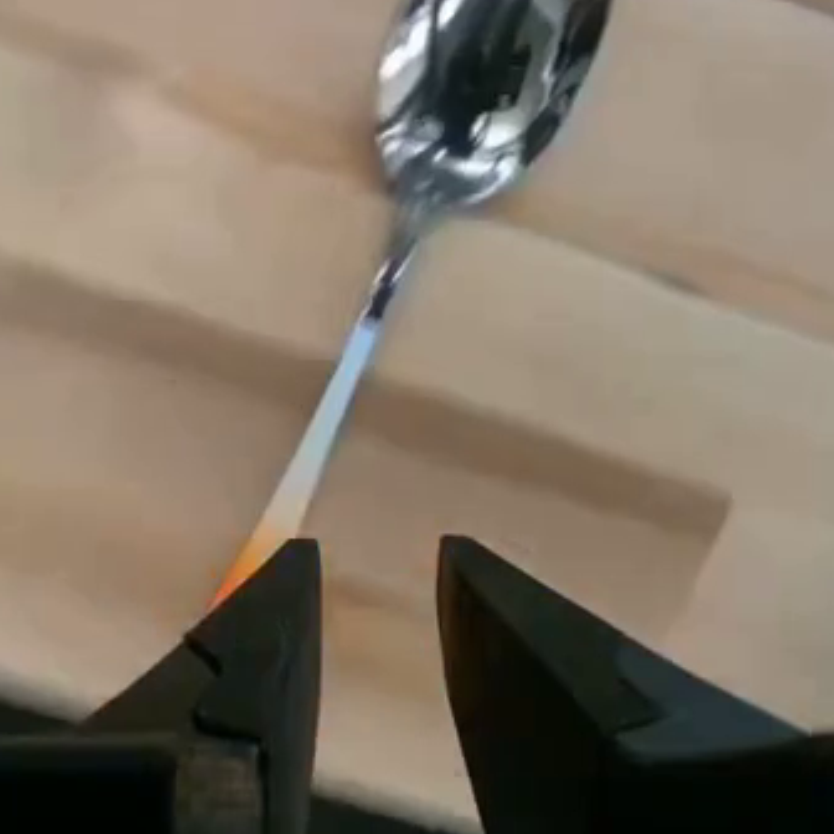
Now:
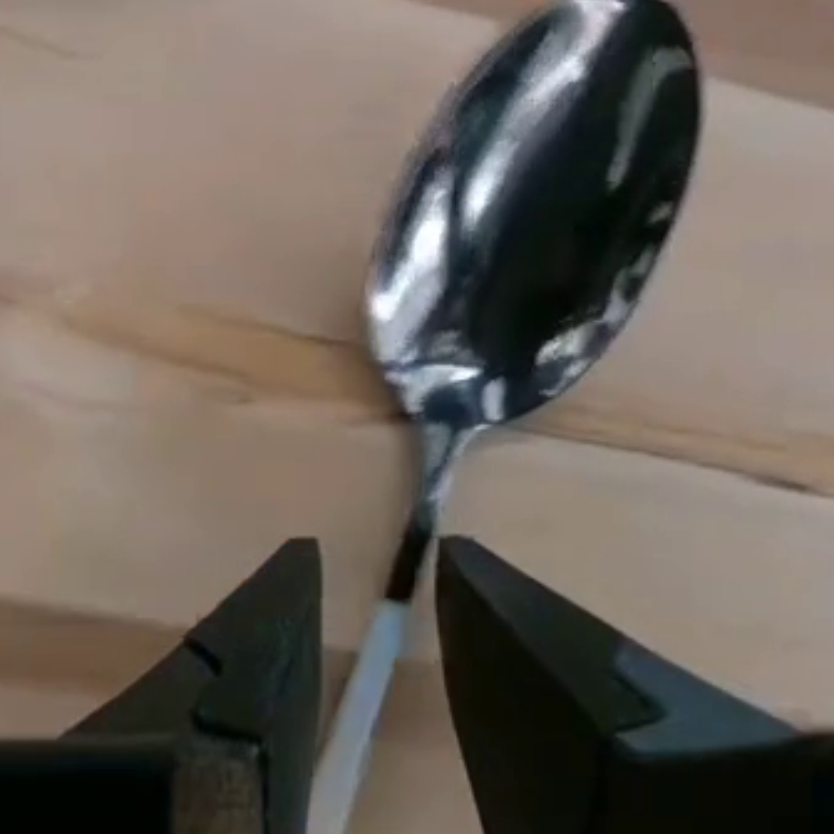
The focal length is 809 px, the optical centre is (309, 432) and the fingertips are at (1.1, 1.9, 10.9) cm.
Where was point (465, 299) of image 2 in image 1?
[440, 93]
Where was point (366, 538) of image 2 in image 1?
[351, 280]
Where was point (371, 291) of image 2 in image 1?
[378, 73]
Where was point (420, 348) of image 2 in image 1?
[405, 130]
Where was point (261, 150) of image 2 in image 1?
out of view
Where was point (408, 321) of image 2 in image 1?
[398, 106]
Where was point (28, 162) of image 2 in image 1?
out of view
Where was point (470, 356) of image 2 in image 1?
[441, 140]
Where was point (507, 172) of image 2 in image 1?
out of view
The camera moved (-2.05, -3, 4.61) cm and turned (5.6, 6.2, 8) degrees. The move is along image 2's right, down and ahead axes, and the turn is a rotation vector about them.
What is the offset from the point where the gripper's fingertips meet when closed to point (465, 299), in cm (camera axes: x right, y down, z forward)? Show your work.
Same point in image 1: (440, 93)
Lens distortion: small
Without the rotation = (440, 93) rotated by (-5.6, -6.2, -8) degrees = (308, 177)
Parallax in x = 308 - 465 = -157 px
Pixels from centre = 308 - 309 = -1 px
Depth = (focal length · move right - pixels from centre · move ahead) / parallax = (809 · (-2.05) - (-1) · 4.61) / (-157) = (-1658.45 - (-4.61)) / (-157) = -1653.84 / (-157) = 10.5 cm
Right of the camera = (x - centre x) · depth / focal length = (465 - 309) · 10.5 / 809 = 2.0 cm
Down from the camera = (y - centre y) · depth / focal length = (299 - 432) · 10.5 / 809 = -1.7 cm
Offset = (right, down, depth) - fingertips = (2.0, -1.7, 10.5) - (1.1, 1.9, 10.9) = (0.9, -3.6, -0.4) cm
If I closed now, would that point be between the fingertips? no
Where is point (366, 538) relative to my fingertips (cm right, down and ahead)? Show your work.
Same point in image 1: (351, 280)
Lens distortion: small
Without the rotation = (351, 280) rotated by (-5.6, -6.2, -8) degrees = (248, 362)
Parallax in y = 362 - 538 = -176 px
Pixels from centre = 362 - 432 = -70 px
Depth = (focal length · move down - pixels from centre · move ahead) / parallax = (809 · (-3) - (-70) · 4.61) / (-176) = (-2427 - (-322.7)) / (-176) = -2104.3 / (-176) = 12.0 cm
Right of the camera = (x - centre x) · depth / focal length = (366 - 309) · 12.0 / 809 = 0.8 cm
Down from the camera = (y - centre y) · depth / focal length = (538 - 432) · 12.0 / 809 = 1.6 cm
Offset = (right, down, depth) - fingertips = (0.8, 1.6, 12.0) - (1.1, 1.9, 10.9) = (-0.3, -0.3, 1.1) cm
If I closed now, would that point be between the fingertips? maybe
